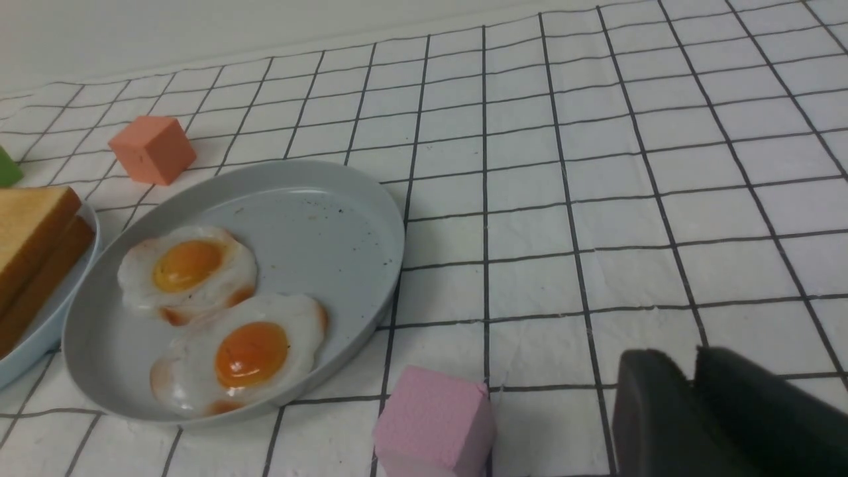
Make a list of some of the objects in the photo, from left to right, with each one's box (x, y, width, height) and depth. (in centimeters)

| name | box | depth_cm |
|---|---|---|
| light blue plate | [0, 202, 102, 186] | 32.3 |
| green cube | [0, 146, 23, 41] | 47.2 |
| toast bread slice | [0, 187, 81, 128] | 35.8 |
| gray plate | [63, 160, 341, 265] | 36.1 |
| orange cube | [109, 116, 87, 70] | 41.7 |
| fried egg | [117, 226, 140, 100] | 34.6 |
| fried egg | [150, 294, 177, 123] | 29.6 |
| pink cube | [374, 366, 122, 111] | 22.0 |

